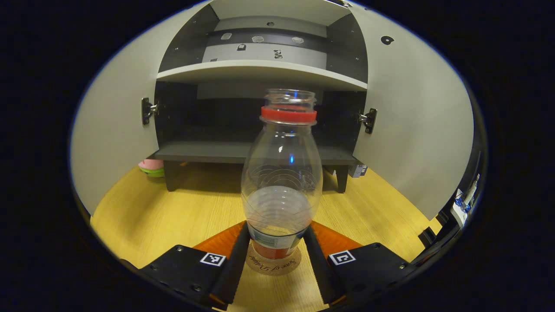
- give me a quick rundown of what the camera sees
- A clear plastic bottle with a red neck ring stands upright between two gripper fingers with orange parts. Behind it is a cabinet with its doors open and a dark interior, standing on short legs on a yellow wood-look floor.
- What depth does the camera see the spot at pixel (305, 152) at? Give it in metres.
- 0.076 metres.
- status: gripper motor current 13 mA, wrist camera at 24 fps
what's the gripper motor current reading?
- The gripper motor current is 13 mA.
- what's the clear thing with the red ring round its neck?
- A clear plastic bottle.
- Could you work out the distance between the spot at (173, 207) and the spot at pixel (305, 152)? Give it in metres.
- 0.313 metres.
